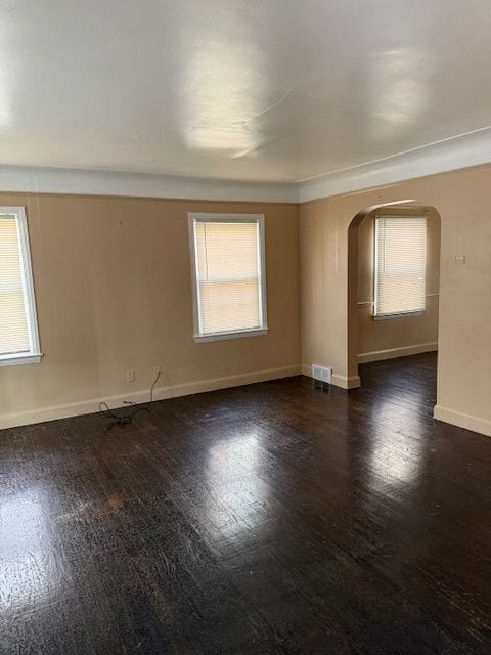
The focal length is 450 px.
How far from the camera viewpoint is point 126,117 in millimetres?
2914

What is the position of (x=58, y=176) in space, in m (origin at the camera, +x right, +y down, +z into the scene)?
(-1.85, -1.49, 4.50)

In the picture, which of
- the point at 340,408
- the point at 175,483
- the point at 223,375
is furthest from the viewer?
the point at 223,375

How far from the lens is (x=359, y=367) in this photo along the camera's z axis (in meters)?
6.59

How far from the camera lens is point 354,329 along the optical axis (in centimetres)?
555

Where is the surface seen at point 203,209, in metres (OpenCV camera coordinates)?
(-0.50, -1.39, 5.35)

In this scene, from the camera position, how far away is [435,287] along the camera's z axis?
7.30 metres

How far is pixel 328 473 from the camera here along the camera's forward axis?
11.2 feet

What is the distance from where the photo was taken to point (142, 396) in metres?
5.23

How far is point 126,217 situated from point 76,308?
1.11 meters

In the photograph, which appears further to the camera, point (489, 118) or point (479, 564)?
point (489, 118)

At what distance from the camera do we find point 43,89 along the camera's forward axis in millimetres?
2424

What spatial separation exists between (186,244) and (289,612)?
4.02m

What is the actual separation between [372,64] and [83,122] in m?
1.87

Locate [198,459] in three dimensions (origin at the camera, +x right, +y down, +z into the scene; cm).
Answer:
(-38, 109, 375)

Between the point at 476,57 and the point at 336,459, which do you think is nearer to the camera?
the point at 476,57

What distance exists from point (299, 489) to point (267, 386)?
2674mm

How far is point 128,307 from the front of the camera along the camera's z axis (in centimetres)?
503

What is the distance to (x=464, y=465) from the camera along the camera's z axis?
3473mm

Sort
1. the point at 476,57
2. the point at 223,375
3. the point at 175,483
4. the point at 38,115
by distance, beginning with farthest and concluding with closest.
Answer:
the point at 223,375 > the point at 175,483 > the point at 38,115 > the point at 476,57

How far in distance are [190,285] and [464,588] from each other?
401 centimetres

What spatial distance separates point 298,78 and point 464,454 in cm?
304

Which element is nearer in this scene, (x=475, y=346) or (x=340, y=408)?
(x=475, y=346)
